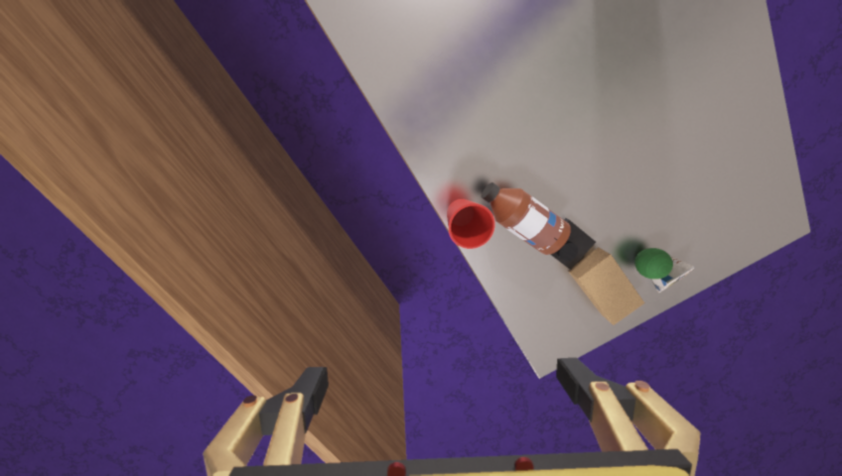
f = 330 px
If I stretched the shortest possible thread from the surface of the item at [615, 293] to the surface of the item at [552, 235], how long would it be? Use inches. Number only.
3.4
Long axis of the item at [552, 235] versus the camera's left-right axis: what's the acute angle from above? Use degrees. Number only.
35
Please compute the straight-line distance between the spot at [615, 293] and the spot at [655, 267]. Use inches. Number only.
3.1
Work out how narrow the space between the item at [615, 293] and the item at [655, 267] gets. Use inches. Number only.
1.0
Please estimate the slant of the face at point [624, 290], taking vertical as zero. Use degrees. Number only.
90
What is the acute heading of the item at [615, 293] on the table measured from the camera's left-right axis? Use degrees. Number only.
49
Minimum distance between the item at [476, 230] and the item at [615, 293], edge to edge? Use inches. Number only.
8.1
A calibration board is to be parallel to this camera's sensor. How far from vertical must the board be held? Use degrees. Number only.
71
